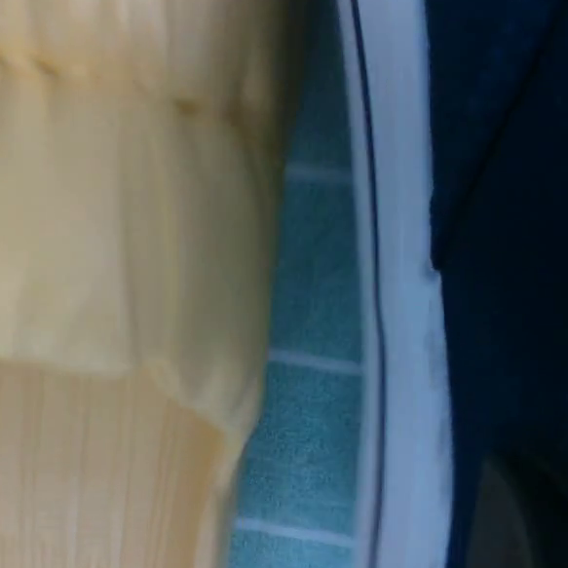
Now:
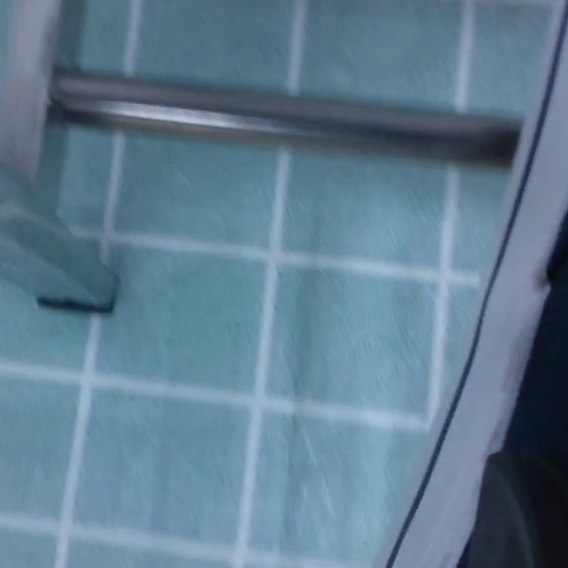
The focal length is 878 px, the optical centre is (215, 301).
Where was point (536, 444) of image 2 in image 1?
on the gripper
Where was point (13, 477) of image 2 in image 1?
out of view
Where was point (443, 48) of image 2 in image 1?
out of view
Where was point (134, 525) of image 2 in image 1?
out of view
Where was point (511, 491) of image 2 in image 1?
on the gripper
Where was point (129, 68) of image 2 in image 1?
out of view
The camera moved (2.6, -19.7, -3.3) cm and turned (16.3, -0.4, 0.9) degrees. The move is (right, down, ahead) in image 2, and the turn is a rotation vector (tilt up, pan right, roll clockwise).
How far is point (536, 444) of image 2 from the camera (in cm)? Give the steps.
In image 1: it moves with the camera, so can't triangulate
Depth ≈ 11.1 cm
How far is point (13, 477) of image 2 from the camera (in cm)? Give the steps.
In image 1: out of view, so can't triangulate
Depth ≈ 24.7 cm
